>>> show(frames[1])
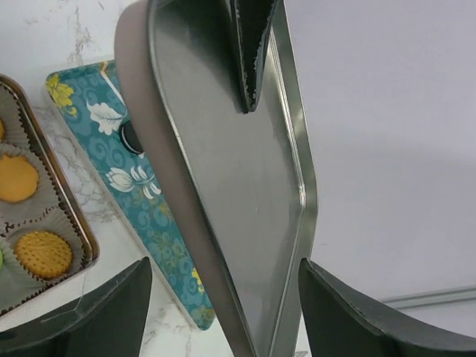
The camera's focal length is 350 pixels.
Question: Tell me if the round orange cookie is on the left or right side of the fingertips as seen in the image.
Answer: left

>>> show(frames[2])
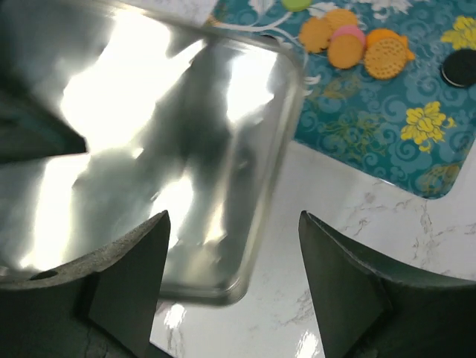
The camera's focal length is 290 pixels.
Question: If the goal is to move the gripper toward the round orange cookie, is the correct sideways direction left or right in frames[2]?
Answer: right

